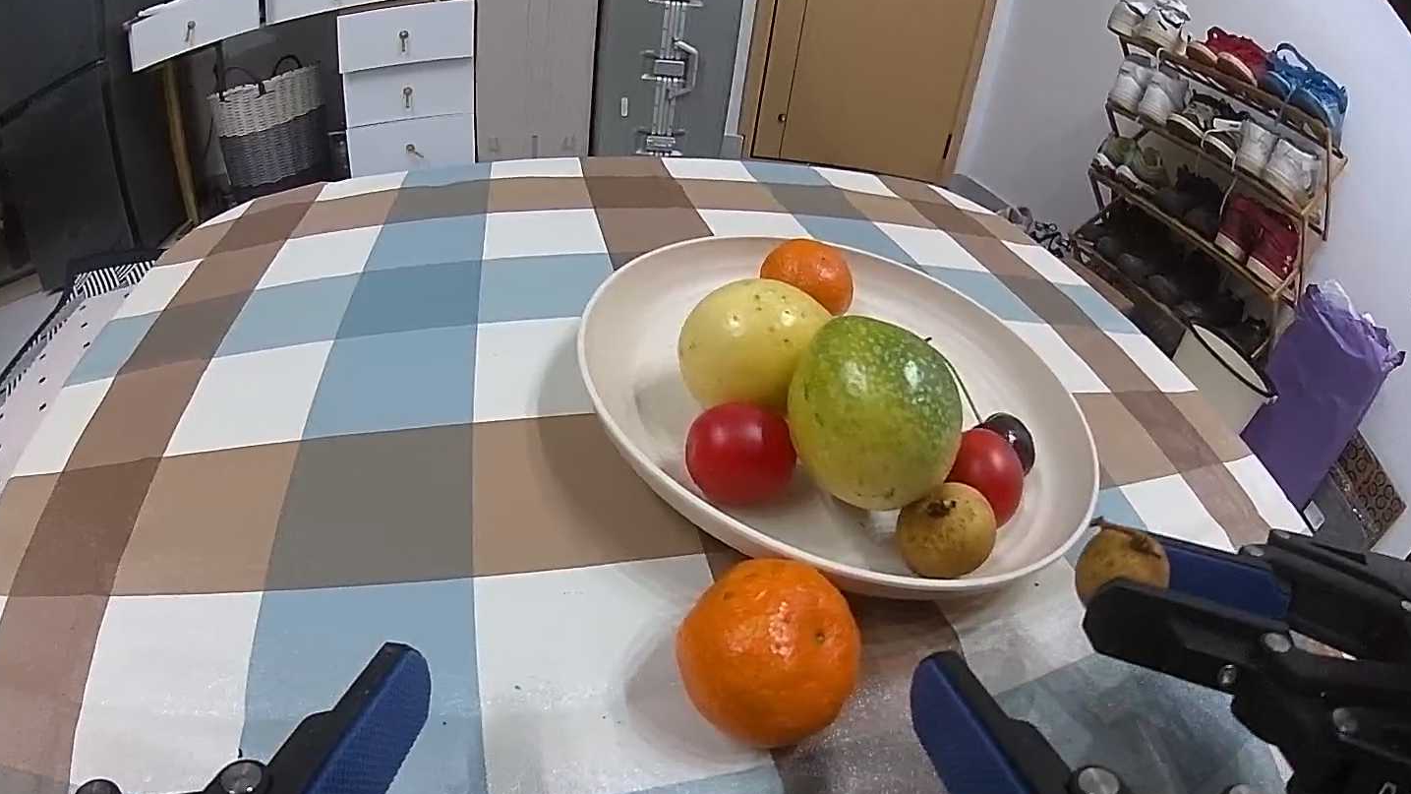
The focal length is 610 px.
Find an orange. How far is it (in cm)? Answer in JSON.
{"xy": [768, 645], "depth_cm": 11.6}
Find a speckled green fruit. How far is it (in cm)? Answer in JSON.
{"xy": [871, 397], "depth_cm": 14.1}
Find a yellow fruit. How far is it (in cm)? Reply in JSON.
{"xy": [740, 343], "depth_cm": 17.5}
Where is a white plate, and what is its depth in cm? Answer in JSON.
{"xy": [636, 313], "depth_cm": 23.3}
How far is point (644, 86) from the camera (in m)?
1.28
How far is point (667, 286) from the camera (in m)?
0.25
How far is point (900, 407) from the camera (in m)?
0.14
